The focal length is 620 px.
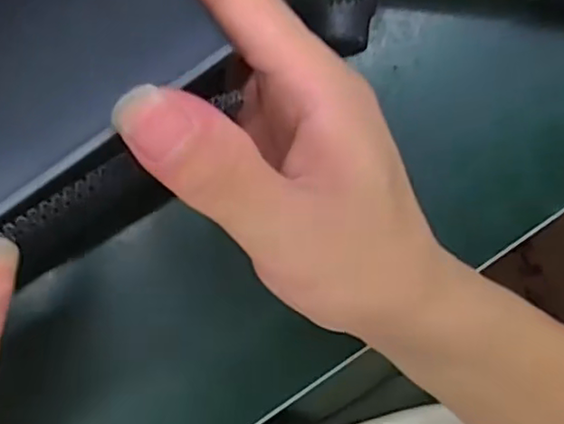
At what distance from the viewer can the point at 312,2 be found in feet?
0.891

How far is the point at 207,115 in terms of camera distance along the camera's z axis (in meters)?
0.159

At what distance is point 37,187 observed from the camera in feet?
0.522

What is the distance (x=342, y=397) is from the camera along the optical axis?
1.389ft

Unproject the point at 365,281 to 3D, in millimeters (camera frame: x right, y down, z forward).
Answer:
(24, 21, 187)

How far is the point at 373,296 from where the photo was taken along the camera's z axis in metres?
0.192

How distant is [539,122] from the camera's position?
318mm

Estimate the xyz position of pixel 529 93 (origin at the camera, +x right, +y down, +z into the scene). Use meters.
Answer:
(0.121, -0.058, 0.318)

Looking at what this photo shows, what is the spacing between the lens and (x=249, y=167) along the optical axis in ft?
0.549

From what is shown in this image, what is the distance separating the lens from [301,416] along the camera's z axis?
0.431 metres

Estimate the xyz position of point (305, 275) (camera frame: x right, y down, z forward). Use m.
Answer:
(0.006, 0.019, 0.179)

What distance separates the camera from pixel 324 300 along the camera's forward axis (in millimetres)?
184
